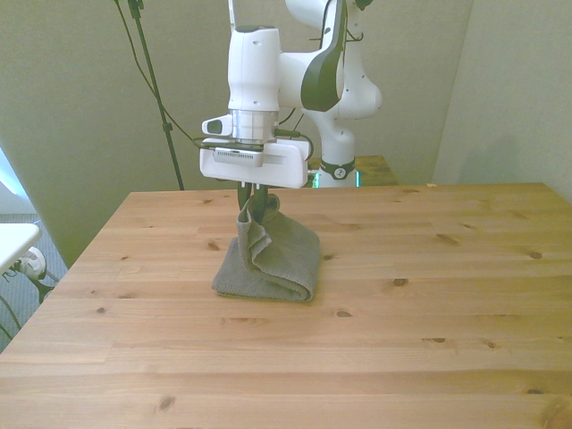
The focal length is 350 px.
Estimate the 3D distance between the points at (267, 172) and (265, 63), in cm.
17.4
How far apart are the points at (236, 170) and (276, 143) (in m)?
0.092
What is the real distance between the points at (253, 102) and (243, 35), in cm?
9.8
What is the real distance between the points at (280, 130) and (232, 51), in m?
0.143
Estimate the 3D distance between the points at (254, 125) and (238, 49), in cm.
11.5
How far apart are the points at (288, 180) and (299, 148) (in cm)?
5.6
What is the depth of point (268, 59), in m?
0.545
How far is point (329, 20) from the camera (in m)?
0.643
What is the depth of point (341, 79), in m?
0.607
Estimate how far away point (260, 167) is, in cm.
61.3
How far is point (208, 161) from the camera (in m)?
0.643
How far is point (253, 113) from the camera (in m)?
0.564
